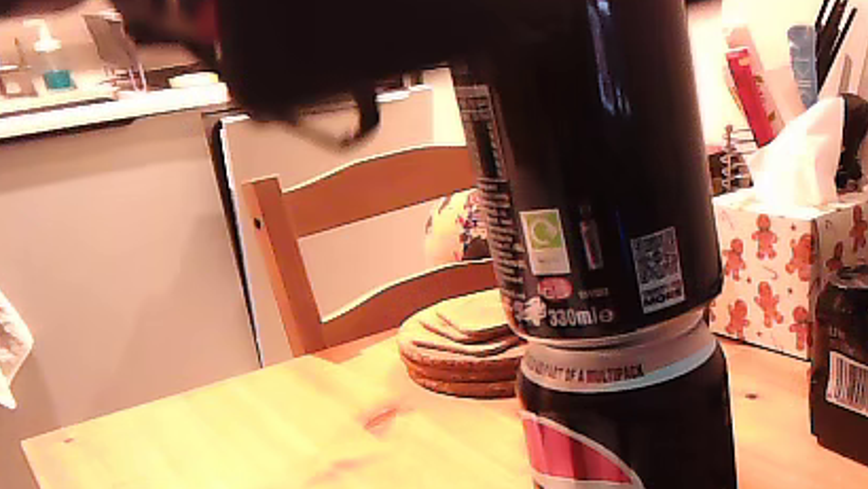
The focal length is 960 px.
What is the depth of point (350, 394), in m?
0.843
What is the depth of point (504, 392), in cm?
80.0
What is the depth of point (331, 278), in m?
1.870
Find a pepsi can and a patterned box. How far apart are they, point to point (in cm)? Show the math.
Pepsi can: at (629, 437), depth ~ 27.0 cm
Patterned box: at (780, 252), depth ~ 78.9 cm
Difference in the image plane ~ 21.3 cm
Depth difference = 78.9 - 27.0 = 51.9 cm
Straight-line distance = sqrt(difference in the image plane**2 + depth difference**2) = sqrt(21.3**2 + 51.9**2) = 56.1 cm
